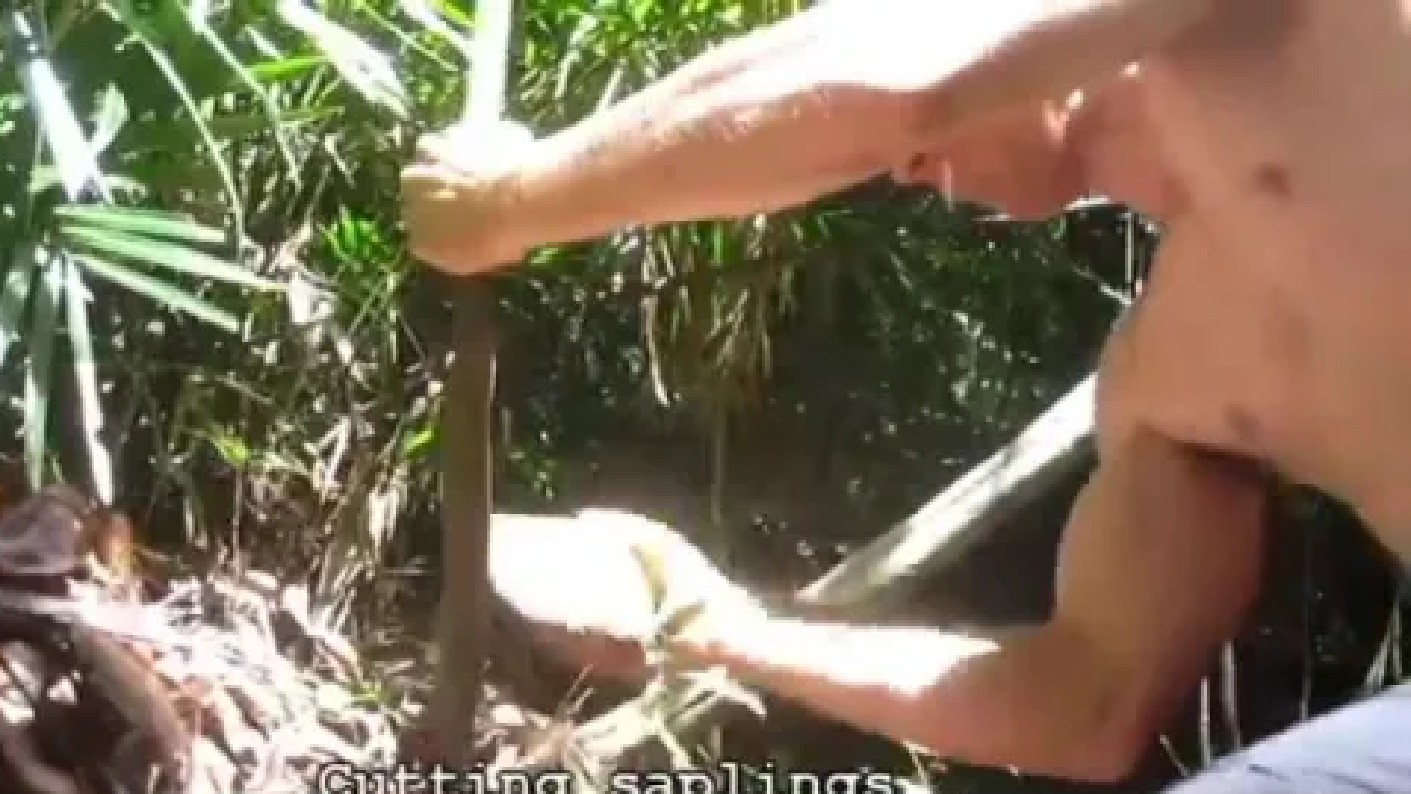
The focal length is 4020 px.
What's the depth to the sunlit leaf at pixel (84, 373) in m?
About 2.85 meters.

